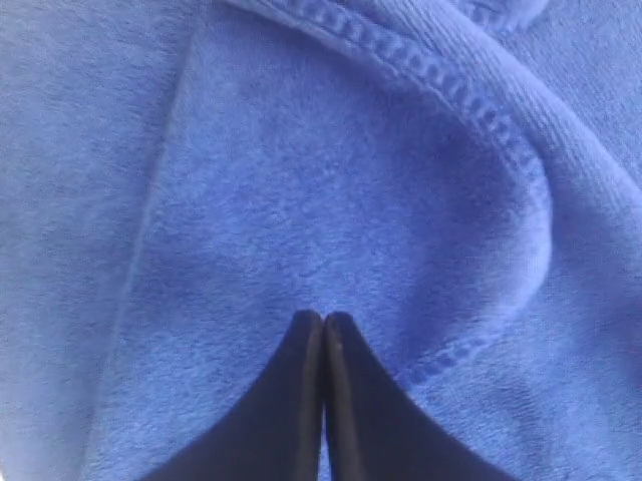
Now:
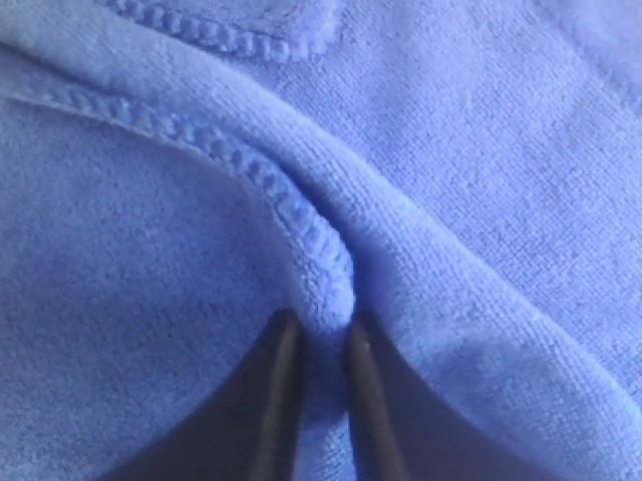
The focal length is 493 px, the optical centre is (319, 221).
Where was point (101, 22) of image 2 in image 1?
out of view
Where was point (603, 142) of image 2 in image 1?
out of view
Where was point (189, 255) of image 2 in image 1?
[371, 200]
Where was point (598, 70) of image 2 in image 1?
out of view
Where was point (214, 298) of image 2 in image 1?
[391, 240]
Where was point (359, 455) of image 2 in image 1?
on the gripper
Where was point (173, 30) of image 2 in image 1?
out of view
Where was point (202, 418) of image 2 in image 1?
on the gripper
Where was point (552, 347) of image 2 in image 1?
out of view
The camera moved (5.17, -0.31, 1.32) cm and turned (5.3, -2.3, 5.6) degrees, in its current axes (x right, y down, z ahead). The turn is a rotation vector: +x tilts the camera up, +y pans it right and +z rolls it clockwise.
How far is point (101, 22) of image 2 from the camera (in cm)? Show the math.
Same point in image 1: out of view, so can't triangulate
Depth ≈ 11.8 cm
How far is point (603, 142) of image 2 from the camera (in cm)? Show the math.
Same point in image 1: out of view, so can't triangulate
Depth ≈ 11.5 cm
